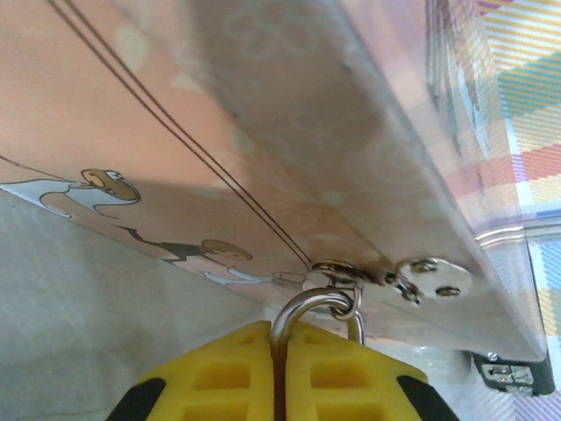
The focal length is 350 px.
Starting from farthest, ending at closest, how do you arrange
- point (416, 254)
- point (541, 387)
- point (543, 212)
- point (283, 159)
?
point (543, 212)
point (541, 387)
point (416, 254)
point (283, 159)

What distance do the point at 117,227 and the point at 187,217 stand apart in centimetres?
2.6

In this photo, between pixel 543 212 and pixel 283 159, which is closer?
pixel 283 159

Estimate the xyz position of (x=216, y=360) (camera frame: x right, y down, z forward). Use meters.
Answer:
(-0.012, 0.031, 0.071)

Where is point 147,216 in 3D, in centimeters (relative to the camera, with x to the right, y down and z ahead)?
(-2.8, 0.1, 7.6)

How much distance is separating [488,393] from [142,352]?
0.498 m

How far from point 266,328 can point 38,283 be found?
5.5 cm

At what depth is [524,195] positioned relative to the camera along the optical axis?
2.050ft

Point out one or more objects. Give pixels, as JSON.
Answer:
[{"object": "shackle", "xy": [307, 296]}]

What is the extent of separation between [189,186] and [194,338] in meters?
0.069

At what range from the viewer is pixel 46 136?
5.5cm

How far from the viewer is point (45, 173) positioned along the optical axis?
0.066 m

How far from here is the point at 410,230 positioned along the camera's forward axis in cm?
6.2

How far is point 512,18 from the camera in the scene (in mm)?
354

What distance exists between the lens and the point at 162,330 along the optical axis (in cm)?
10.3

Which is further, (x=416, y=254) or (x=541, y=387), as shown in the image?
(x=541, y=387)

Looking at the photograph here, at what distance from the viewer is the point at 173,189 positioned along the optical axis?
63 mm

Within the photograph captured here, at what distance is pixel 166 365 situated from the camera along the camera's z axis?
6.8 centimetres
